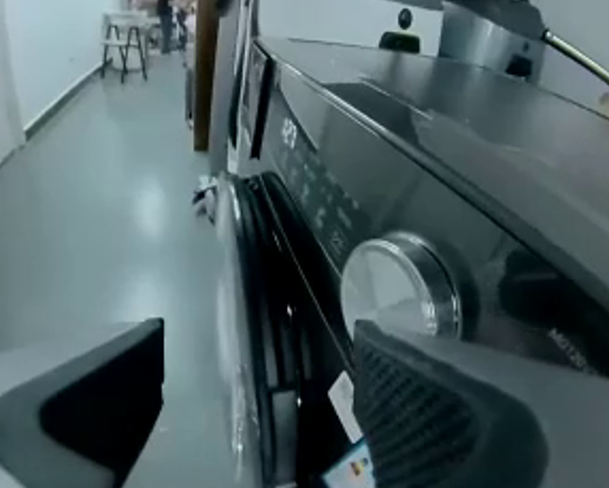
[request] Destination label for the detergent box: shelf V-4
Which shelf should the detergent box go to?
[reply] Shelf V-4
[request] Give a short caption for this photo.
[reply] Gripper beside a dark front-loading appliance
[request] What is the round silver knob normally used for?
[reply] Selecting a setting
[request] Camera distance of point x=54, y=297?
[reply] I'd say 899 mm.
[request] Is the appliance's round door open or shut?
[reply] The round door is open.
